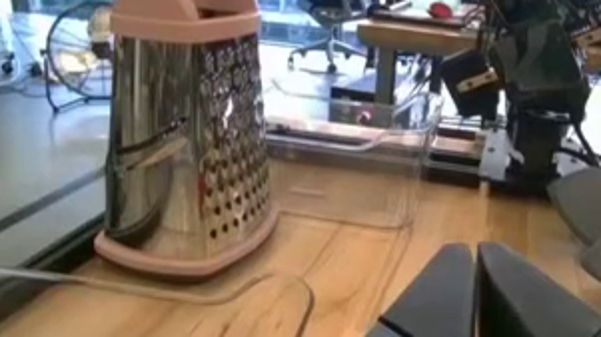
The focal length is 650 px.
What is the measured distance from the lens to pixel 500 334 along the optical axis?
82mm

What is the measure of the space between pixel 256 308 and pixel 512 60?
0.987ft

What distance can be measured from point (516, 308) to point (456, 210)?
24.49 inches

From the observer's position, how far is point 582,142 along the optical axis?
72.6 centimetres

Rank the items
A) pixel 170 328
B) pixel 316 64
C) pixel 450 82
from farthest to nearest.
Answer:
pixel 316 64, pixel 450 82, pixel 170 328

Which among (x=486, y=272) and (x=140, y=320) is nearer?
(x=486, y=272)

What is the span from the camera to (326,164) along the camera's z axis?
2.632 ft

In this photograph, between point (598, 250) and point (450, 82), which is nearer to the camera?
point (598, 250)

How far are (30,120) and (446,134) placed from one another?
3194 mm

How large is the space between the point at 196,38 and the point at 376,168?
1.165 feet

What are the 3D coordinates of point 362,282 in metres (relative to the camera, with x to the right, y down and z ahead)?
(0.053, 0.095, 0.540)

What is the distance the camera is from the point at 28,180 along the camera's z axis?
2.945 m

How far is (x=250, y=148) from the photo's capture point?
1.844 feet

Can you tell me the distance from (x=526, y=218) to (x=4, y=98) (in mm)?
3913

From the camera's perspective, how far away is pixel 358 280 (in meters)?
0.543

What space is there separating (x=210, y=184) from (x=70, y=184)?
8.337 feet

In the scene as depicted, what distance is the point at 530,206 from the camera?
69.6cm

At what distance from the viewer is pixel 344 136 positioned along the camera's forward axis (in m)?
0.914

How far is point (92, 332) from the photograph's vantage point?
1.557 ft

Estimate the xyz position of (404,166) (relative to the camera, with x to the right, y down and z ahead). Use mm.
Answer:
(127, -2, 780)

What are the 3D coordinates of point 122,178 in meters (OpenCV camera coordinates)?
(-0.133, 0.008, 0.527)

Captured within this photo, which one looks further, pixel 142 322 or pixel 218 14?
pixel 218 14

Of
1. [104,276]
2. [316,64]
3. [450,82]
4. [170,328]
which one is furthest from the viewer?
[316,64]
